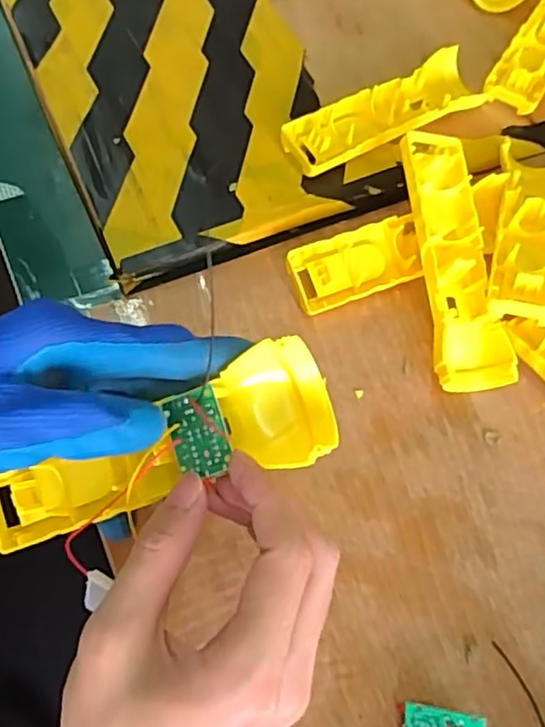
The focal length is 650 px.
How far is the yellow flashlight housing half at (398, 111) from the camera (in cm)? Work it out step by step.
Endpoints: (294, 157), (460, 77)
True size ≈ 13.2 cm
Apparent size = √((460 - 294)² + (157 - 77)²) = 184 px
Distance = focal length × true size / apparent size = 650 × 13.2 / 184 = 46.6 cm
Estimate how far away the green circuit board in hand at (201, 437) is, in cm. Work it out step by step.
Endpoints: (187, 391), (212, 478)
True size ≈ 3.7 cm
Apparent size = √((212 - 187)² + (478 - 391)²) = 91 px
Distance = focal length × true size / apparent size = 650 × 3.7 / 91 = 26.4 cm
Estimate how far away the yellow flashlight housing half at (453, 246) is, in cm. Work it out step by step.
Endpoints: (417, 131), (482, 390)
True size ≈ 16.1 cm
Apparent size = √((482 - 417)² + (390 - 131)²) = 267 px
Distance = focal length × true size / apparent size = 650 × 16.1 / 267 = 39.2 cm
